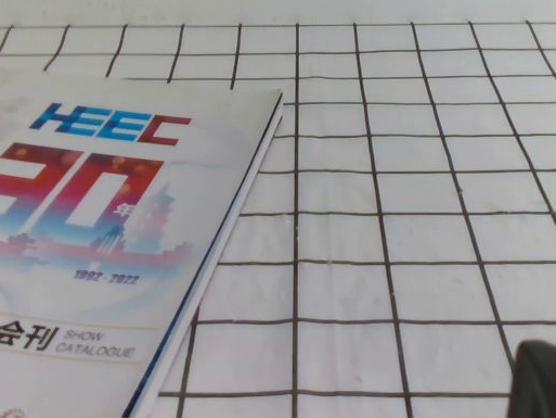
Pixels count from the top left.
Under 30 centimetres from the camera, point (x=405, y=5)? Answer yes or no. no
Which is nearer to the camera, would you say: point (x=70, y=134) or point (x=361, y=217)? point (x=361, y=217)
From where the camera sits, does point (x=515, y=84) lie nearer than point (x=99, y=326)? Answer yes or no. no
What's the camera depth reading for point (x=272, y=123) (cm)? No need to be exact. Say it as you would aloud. forty-three centimetres
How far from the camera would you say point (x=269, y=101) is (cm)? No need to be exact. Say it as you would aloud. forty-six centimetres
